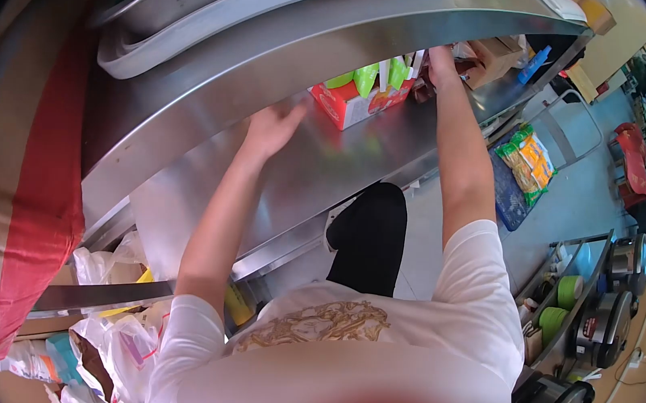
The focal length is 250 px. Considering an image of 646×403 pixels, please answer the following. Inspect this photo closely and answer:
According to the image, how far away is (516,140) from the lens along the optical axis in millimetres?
1521

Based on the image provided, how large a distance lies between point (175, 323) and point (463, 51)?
33.29 inches

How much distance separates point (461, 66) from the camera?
0.518m

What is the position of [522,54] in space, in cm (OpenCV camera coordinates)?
(77.2, -58.4, 59.5)

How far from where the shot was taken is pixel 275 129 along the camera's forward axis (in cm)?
35.5

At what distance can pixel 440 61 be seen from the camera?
38.5 cm

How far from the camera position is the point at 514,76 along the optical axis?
27.75 inches

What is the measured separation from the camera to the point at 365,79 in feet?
1.413

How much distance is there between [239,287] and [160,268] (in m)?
0.907

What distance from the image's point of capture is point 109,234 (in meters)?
0.788

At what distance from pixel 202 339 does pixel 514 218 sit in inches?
79.17

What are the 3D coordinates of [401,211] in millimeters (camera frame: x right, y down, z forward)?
(177, 22, 542)

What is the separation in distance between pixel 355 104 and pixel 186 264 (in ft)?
1.449

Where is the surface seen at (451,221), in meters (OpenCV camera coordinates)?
(0.183, 0.027, 0.318)

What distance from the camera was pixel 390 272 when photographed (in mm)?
580

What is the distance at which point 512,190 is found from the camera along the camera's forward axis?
147.6 centimetres
